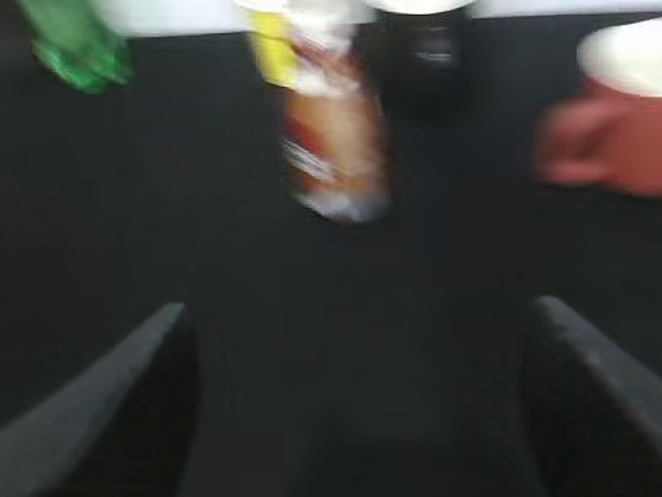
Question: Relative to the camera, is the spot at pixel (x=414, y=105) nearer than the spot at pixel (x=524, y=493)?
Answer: No.

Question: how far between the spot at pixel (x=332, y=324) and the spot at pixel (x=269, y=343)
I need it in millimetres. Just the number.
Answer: 33

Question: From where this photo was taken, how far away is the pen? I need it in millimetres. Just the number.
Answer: Can't see any pen.

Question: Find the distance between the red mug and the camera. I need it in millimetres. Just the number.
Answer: 292

